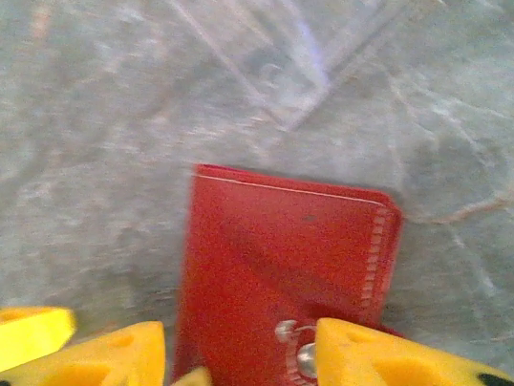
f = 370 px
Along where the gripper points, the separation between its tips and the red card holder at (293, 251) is 38 millimeters.
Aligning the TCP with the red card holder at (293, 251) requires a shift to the right.
